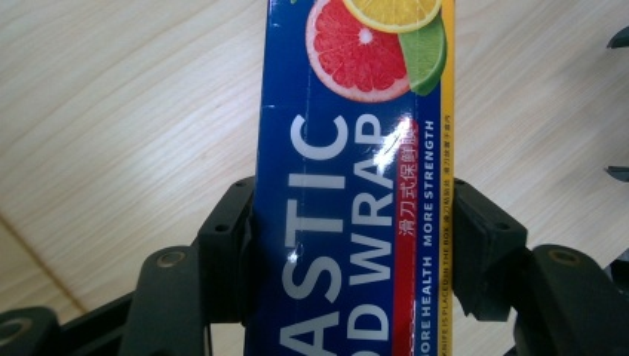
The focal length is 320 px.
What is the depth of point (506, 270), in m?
0.07
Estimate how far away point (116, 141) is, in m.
0.22
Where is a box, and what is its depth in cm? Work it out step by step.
Position in the image: (356, 184)
Edges: (255, 176), (452, 179)
Size in pixels = √((452 - 255)² + (179 - 176)²) = 197 px
Actual size ≈ 5.2 cm
Distance from the camera = focal length × actual size / size in pixels = 320 × 5.2 / 197 = 8.4 cm
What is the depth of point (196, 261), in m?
0.07
